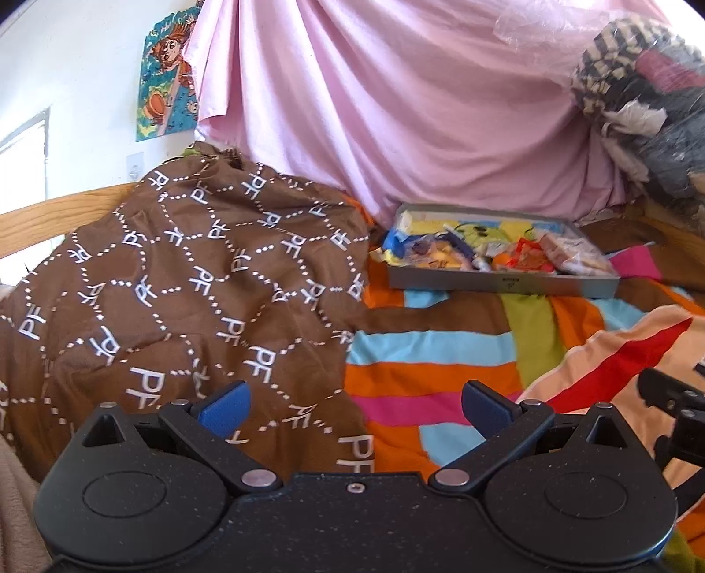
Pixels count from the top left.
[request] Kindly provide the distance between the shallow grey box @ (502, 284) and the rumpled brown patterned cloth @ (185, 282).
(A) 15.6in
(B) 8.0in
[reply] A
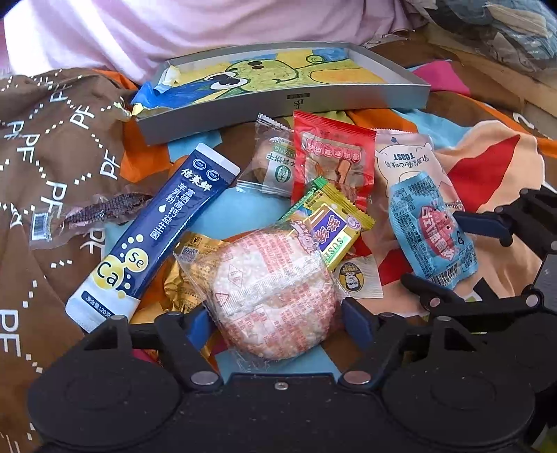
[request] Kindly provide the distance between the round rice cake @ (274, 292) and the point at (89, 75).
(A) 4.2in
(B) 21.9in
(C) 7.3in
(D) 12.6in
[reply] D
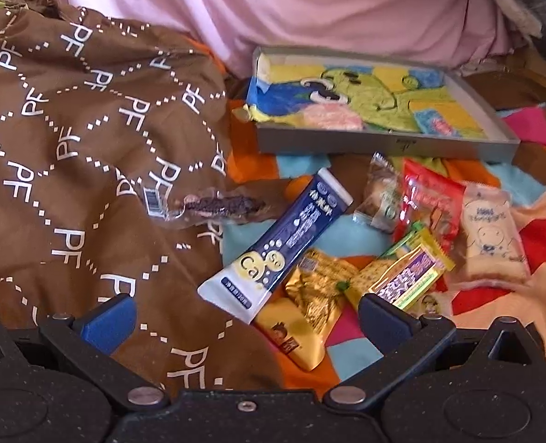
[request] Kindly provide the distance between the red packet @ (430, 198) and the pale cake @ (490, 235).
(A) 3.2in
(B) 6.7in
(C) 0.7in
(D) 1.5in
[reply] A
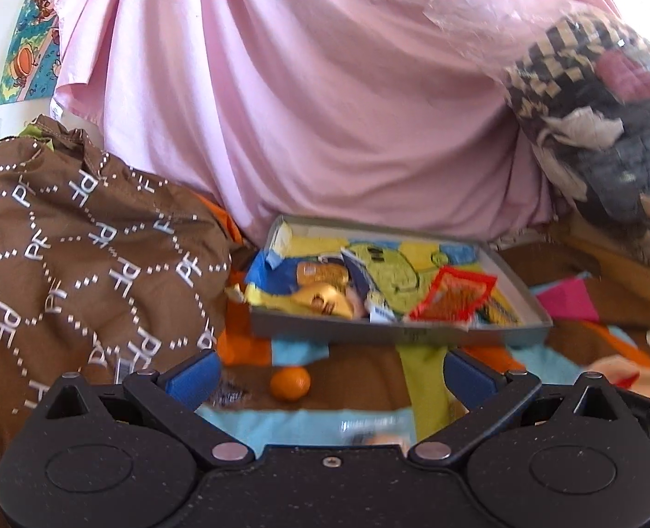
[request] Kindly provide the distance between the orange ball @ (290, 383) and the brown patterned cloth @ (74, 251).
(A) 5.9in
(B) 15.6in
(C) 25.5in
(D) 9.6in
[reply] D
